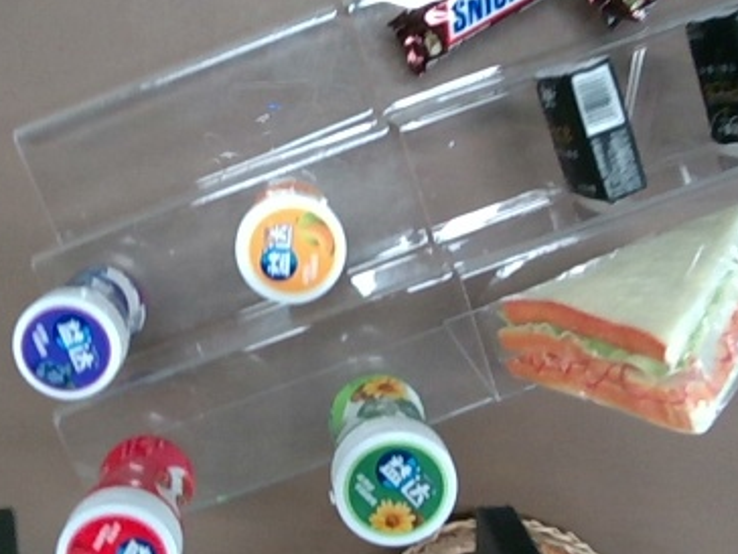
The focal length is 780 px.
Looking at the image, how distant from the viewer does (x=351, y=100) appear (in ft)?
1.767

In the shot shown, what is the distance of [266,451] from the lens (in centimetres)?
43.0

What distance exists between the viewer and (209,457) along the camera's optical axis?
427 millimetres

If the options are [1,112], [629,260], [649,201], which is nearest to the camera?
[629,260]

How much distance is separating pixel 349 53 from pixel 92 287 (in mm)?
242

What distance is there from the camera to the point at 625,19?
51.4cm

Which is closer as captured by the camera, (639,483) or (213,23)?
(213,23)

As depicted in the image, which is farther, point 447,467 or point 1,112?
point 1,112

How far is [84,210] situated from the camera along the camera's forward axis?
53.7cm

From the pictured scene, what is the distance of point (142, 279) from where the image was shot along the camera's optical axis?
54.7 cm

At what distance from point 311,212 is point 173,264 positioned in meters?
0.201

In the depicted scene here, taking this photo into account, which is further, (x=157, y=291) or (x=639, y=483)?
(x=639, y=483)

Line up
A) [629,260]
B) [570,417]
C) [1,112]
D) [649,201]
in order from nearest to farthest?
[629,260] → [649,201] → [1,112] → [570,417]

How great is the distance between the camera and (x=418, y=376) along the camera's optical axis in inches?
16.94

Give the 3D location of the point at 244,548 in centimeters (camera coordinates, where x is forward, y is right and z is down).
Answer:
(59.5, -9.6, 20.6)

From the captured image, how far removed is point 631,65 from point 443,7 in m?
0.147

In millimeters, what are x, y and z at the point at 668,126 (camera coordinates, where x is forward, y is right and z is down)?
(554, 205, -104)

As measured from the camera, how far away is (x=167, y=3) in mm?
516

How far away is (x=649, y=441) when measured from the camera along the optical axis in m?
0.610

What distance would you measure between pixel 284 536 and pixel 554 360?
298mm

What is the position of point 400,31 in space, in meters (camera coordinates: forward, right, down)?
(0.501, 0.019, -0.159)

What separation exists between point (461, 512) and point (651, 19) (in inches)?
14.98

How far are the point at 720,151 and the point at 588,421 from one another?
226 mm
